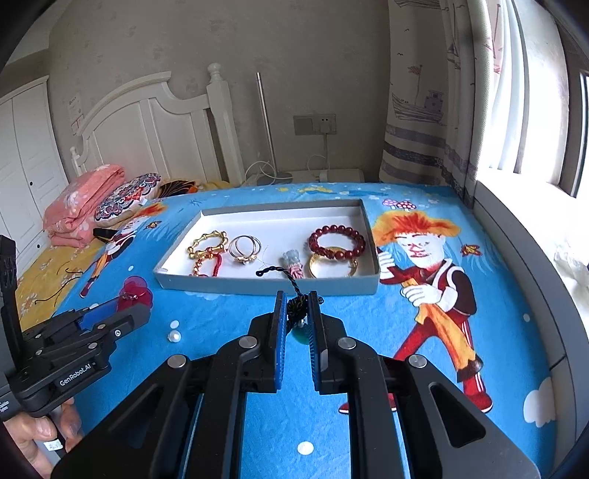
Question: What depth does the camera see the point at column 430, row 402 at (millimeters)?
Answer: Approximately 41 mm.

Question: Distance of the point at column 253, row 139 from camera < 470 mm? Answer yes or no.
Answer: No.

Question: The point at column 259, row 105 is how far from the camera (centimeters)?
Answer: The depth is 84.0 cm.

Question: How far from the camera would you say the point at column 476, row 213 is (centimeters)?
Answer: Around 32.9 cm.

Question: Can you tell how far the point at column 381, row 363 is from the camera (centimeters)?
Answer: 6.4 cm or so.

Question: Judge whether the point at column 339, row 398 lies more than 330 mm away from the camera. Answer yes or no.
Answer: No.

